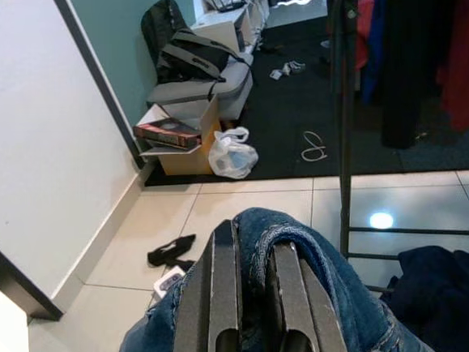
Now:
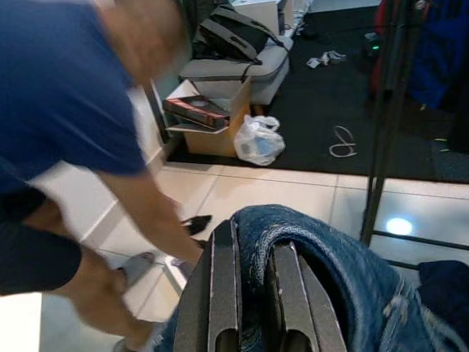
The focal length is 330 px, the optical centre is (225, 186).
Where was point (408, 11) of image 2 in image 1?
[343, 20]
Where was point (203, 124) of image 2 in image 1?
[176, 145]
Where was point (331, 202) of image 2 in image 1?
[310, 205]
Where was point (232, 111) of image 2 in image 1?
[203, 129]
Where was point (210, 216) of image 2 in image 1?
[193, 236]
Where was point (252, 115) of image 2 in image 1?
[222, 130]
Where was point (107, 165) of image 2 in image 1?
moved
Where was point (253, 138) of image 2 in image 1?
[226, 153]
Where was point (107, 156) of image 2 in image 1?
moved
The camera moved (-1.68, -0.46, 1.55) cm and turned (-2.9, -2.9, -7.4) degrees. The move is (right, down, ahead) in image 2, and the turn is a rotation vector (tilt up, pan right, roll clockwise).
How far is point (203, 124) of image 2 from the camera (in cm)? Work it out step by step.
Match in image 1: (176, 145)
Lens distortion: small
Without the rotation = (176, 145) rotated by (2.9, 2.9, 7.4) degrees = (199, 123)
Parallax in x = 199 − 203 = -4 px, too small to triangulate
Depth by eye ≈ 132.7 cm
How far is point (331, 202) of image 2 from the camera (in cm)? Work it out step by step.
Match in image 1: (310, 205)
Lens distortion: small
Without the rotation = (310, 205) rotated by (2.9, 2.9, 7.4) degrees = (326, 200)
Parallax in x = 326 − 331 = -5 px, too small to triangulate
Depth by eye ≈ 118.2 cm
